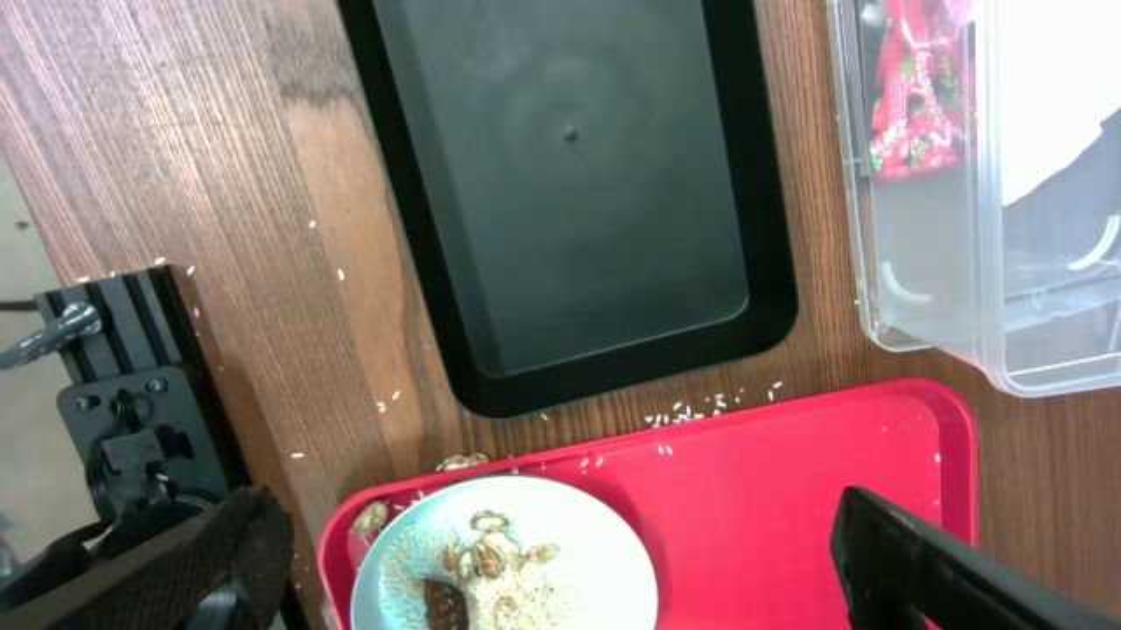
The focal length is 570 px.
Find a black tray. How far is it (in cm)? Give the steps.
Pixel: (580, 175)
Edges: (400, 212), (775, 153)
Size in the image = √((775 − 400)² + (212 − 153)²) = 380 px
Real size ≈ 21.0 cm
Depth = focal length × real size ÷ size in the image = 570 × 21.0 ÷ 380 = 31.5 cm
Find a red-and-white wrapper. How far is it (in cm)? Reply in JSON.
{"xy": [915, 105], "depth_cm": 28.7}
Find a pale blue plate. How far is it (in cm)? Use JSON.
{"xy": [589, 536], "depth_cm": 35.1}
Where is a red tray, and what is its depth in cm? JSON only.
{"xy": [771, 473], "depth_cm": 36.2}
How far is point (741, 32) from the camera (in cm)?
30.7
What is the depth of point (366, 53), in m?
0.289
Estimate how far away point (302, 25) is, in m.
0.290
